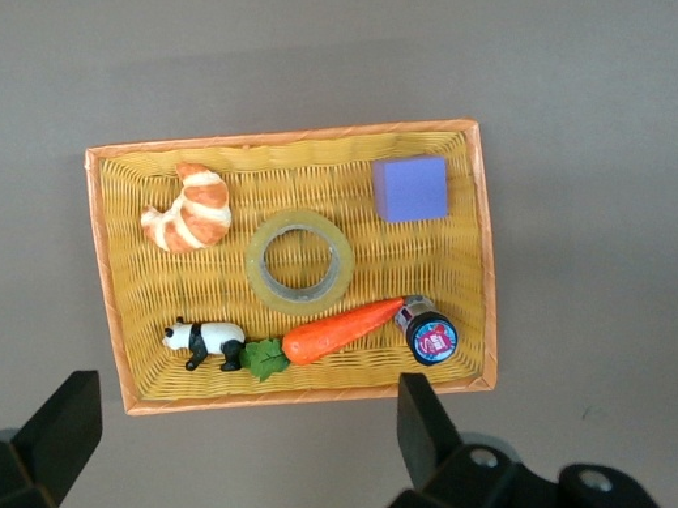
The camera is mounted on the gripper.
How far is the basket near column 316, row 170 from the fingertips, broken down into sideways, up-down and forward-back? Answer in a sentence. Measured from the fingertips in the gripper frame, the basket near column 316, row 170 lies 49 millimetres right, 73 millimetres up and 409 millimetres forward.
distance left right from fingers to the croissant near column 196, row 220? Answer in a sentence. For the fingers to line up with the croissant near column 196, row 220, the hand should shift 77 millimetres left.
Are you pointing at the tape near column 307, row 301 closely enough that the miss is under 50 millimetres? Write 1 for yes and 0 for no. 0
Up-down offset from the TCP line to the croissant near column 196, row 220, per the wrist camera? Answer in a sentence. From the hand camera's perspective, the croissant near column 196, row 220 is offset from the gripper centerline by 23 millimetres up.
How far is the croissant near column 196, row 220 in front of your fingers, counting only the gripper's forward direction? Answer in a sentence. The approach-axis offset between the TCP and the croissant near column 196, row 220 is 358 millimetres.
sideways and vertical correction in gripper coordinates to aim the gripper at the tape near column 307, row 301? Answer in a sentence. To line the gripper up with the tape near column 307, row 301 in its own frame, it should move 37 millimetres right and 63 millimetres down.
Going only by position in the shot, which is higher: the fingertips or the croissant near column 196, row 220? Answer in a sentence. The croissant near column 196, row 220 is higher in the shot.
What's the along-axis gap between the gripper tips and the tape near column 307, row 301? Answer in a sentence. The along-axis distance from the fingertips to the tape near column 307, row 301 works out to 362 millimetres.
